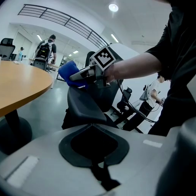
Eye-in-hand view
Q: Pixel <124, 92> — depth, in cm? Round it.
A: 199cm.
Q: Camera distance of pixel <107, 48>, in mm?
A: 155mm.
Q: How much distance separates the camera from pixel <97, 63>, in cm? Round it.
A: 17cm.
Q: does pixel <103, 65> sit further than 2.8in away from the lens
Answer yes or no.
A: Yes.
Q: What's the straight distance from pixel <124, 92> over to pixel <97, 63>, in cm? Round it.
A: 205cm.
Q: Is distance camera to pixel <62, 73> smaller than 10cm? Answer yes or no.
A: No.
